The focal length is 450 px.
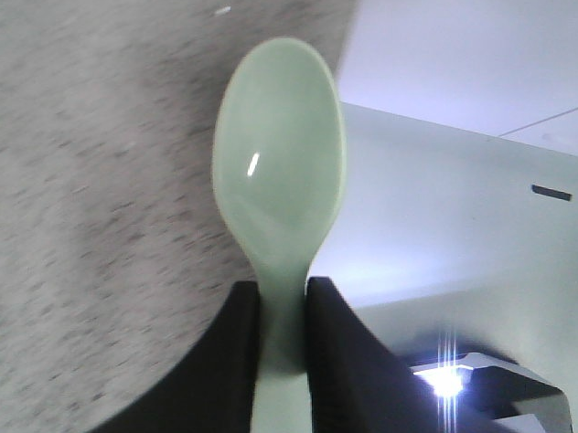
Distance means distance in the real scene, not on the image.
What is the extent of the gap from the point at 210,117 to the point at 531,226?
111.3 centimetres

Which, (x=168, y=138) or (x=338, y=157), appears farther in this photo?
(x=168, y=138)

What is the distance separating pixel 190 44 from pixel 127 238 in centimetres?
10.7

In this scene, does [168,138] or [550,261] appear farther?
[550,261]

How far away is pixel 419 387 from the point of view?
72 mm

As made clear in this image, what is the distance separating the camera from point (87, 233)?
0.230m

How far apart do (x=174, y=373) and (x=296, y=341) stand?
0.044 meters

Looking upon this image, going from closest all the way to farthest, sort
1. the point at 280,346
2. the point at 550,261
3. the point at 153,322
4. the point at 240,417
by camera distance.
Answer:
1. the point at 240,417
2. the point at 280,346
3. the point at 153,322
4. the point at 550,261

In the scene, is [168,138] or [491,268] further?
[491,268]

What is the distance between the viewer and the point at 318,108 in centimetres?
12.4

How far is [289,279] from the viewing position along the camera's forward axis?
0.114 meters

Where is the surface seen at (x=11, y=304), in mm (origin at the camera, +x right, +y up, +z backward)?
(-139, -44, -228)

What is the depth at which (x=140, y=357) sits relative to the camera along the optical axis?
229mm

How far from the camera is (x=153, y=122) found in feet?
0.764

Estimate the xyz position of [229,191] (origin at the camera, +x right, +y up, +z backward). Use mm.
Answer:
(-16, 7, -121)

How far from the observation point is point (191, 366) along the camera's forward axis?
78mm

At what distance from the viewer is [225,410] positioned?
65 mm

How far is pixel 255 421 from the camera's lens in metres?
0.115

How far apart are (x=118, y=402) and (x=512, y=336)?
3.486ft

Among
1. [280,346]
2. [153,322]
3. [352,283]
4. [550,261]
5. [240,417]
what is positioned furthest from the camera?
[550,261]

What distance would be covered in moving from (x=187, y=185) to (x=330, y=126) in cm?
12.7

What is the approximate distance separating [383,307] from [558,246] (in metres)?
0.478

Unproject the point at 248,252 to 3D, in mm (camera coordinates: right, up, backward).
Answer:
(-10, -9, -115)
